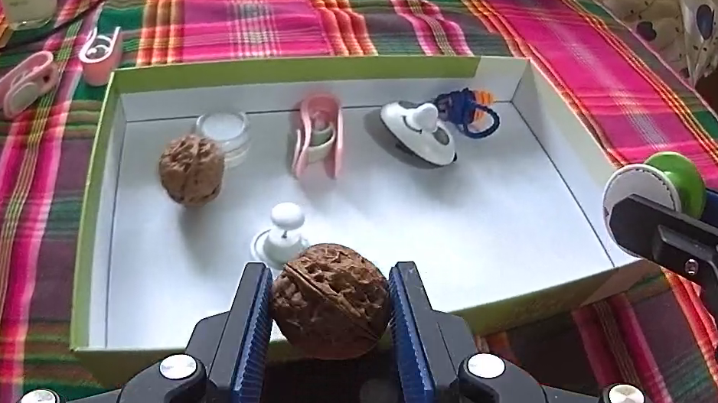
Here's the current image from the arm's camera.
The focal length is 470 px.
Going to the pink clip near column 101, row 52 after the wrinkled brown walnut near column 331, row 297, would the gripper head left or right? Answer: left
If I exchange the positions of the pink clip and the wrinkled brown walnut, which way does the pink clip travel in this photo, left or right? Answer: right
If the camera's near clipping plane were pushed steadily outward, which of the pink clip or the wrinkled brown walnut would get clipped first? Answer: the wrinkled brown walnut
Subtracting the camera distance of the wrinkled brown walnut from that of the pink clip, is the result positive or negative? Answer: positive
